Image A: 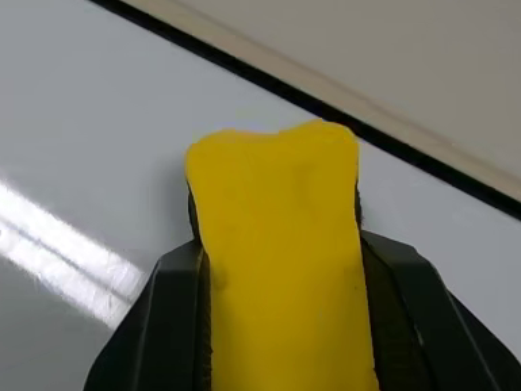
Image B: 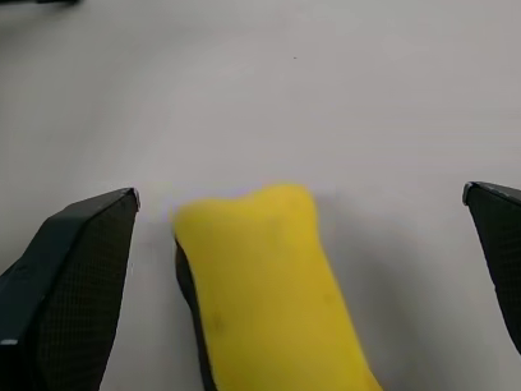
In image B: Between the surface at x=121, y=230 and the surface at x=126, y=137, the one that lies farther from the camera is the surface at x=126, y=137.
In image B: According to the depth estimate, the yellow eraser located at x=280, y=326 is 10.8 centimetres from the camera.
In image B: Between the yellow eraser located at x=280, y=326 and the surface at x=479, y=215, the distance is 4.6 centimetres.
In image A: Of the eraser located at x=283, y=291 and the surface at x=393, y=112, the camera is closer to the eraser located at x=283, y=291.
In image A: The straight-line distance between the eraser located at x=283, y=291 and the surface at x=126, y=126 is 6.2 centimetres.
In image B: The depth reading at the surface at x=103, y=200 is 8.9 centimetres.
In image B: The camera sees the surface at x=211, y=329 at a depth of 10.7 centimetres.
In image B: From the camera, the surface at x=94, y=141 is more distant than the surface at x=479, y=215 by 4.2 centimetres.
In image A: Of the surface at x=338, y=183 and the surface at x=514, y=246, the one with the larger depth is the surface at x=514, y=246.
